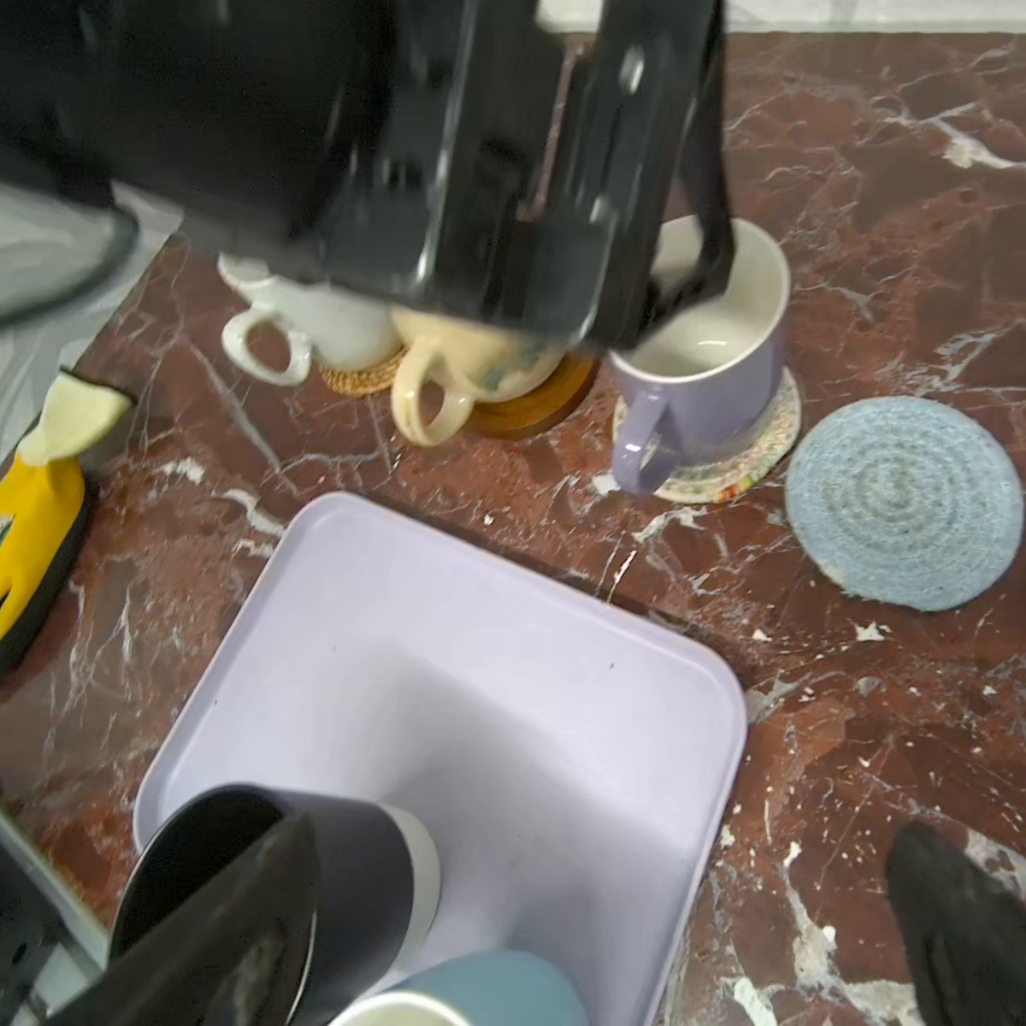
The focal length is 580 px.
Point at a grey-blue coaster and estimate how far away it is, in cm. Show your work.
Location: (903, 482)
Opposite edges: (883, 600), (928, 400)
Size in pixels = √((928 − 883)² + (600 − 400)²) = 205 px
True size ≈ 10.4 cm
Distance from the camera = focal length × true size / size in pixels = 580 × 10.4 / 205 = 29.4 cm
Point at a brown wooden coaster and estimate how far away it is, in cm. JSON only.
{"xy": [515, 418], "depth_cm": 36.5}
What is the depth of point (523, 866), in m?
0.28
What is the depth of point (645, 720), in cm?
28.7
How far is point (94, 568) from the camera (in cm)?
43.7
